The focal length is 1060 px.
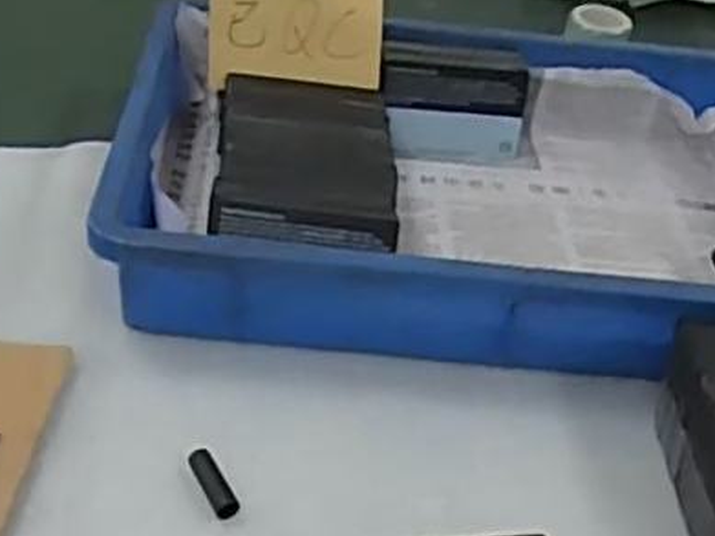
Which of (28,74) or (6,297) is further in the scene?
(28,74)

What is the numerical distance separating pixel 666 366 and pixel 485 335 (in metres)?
0.078

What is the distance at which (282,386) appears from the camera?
0.468 meters

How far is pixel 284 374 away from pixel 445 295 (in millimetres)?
80

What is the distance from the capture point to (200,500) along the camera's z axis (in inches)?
16.10

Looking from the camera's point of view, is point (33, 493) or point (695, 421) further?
point (695, 421)

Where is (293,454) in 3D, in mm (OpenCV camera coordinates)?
(-26, 77, 437)

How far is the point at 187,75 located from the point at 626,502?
34.8 centimetres

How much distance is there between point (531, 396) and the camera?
1.576 ft

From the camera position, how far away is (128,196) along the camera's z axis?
49.0 cm

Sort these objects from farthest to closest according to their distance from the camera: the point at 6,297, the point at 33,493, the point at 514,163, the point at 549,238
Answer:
the point at 514,163
the point at 549,238
the point at 6,297
the point at 33,493

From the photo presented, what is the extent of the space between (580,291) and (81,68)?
352 mm

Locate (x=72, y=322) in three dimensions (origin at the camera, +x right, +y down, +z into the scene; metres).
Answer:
(-0.128, 0.025, 0.472)

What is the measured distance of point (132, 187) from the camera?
49.4 centimetres

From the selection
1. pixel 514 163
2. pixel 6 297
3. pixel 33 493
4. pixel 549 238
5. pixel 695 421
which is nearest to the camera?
pixel 33 493

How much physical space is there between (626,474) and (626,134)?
0.278 meters

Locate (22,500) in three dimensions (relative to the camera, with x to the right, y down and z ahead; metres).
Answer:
(-0.126, 0.087, 0.392)

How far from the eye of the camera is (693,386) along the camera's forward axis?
17.21 inches

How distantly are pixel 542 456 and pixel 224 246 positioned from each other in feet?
0.528

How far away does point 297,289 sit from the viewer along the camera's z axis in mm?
456

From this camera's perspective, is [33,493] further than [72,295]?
No

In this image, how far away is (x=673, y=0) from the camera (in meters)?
0.829

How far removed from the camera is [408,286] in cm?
46.4
